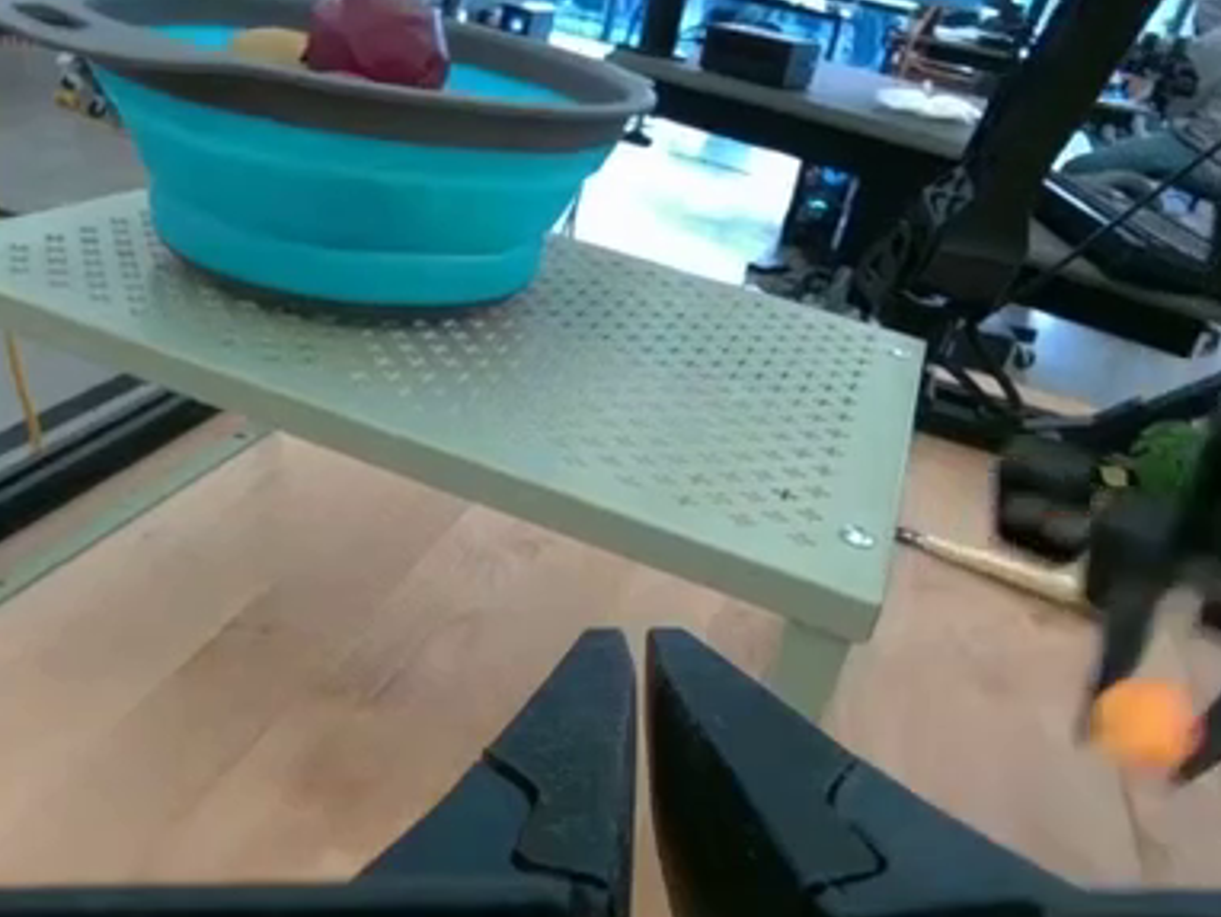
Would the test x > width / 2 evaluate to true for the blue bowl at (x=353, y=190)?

no

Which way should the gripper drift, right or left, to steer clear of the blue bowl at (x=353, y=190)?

right

